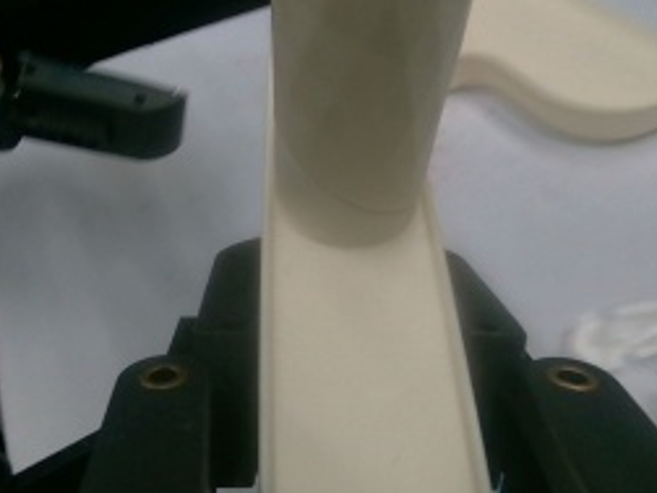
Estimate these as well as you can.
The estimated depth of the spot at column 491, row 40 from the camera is 316 millimeters.
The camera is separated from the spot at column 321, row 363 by 77 millimeters.
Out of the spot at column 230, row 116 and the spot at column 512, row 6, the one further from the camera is the spot at column 512, row 6.
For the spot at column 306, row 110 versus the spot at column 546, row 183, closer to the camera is the spot at column 306, row 110.
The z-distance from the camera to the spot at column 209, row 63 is 322 millimeters.
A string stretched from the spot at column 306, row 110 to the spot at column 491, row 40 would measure 268 millimeters.
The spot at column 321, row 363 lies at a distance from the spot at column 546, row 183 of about 190 millimeters.
